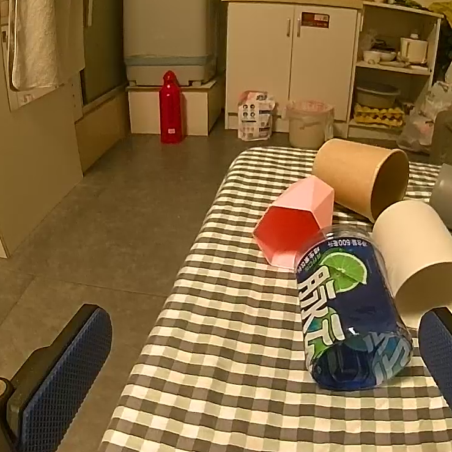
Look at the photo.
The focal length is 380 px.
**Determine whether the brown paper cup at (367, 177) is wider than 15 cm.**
no

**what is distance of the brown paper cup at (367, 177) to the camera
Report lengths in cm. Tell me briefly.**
Approximately 37.7 cm.

